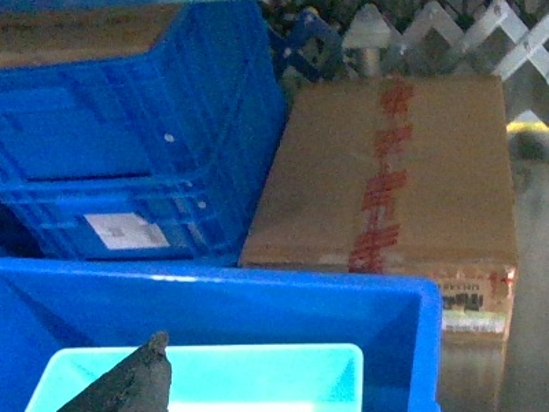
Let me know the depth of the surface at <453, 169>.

Estimated at 78.8 centimeters.

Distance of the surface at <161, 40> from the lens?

61.8 centimeters from the camera.

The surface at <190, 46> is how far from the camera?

That's 66.9 centimeters.

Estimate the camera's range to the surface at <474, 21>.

That's 93.5 centimeters.

